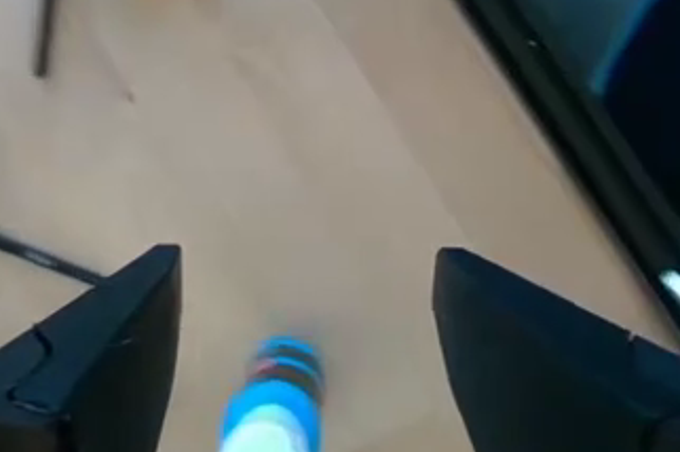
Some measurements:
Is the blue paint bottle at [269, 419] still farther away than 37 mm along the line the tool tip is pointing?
yep
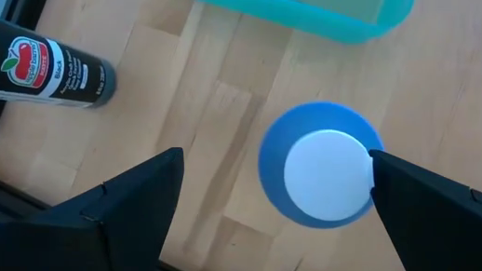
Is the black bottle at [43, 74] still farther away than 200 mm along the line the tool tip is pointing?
nope
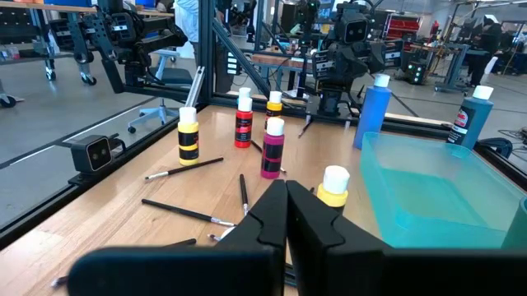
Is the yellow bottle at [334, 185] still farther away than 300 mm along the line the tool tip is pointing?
nope
